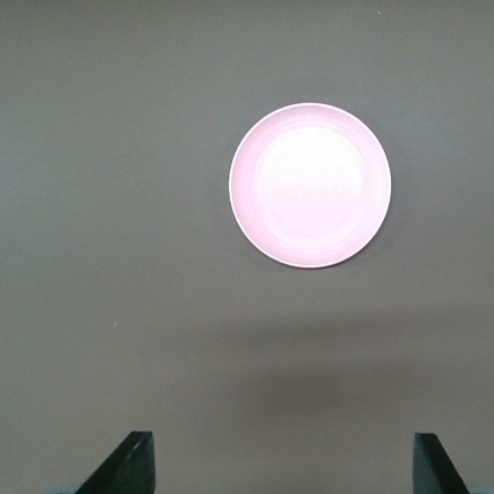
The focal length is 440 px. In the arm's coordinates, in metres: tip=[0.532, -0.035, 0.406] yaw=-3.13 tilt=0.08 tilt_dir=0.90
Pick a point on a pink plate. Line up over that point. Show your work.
Pink plate: at (311, 169)
Spot straight below the gripper: (320, 278)
Offset right in the image ≈ -0.009 m
Offset up in the image ≈ 0.136 m
Image right, in the arm's axes = (cos(yaw), sin(yaw)) = (cos(-3.13), sin(-3.13)) = (-1.000, -0.012)
Image up, in the arm's axes = (-sin(yaw), cos(yaw)) = (0.012, -1.000)
Move = offset right × image right + offset up × image up = -0.009 × (-1.000, -0.012) + 0.136 × (0.012, -1.000) = (0.011, -0.136) m
Target = tip + move = (0.532, -0.035) + (0.011, -0.136) = (0.543, -0.171) m
Distance to move = √(0.011² + (-0.136)²) = 0.136 m
Lined up to begin with (within 0.02 m)? 0.136 ≥ 0.02, so no
